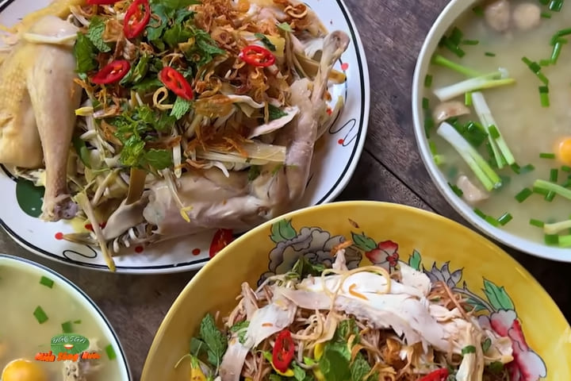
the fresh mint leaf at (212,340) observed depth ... 52 cm
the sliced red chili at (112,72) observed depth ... 53 cm
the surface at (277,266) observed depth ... 54 cm
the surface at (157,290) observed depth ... 59 cm
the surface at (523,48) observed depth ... 52 cm
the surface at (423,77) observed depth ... 52 cm
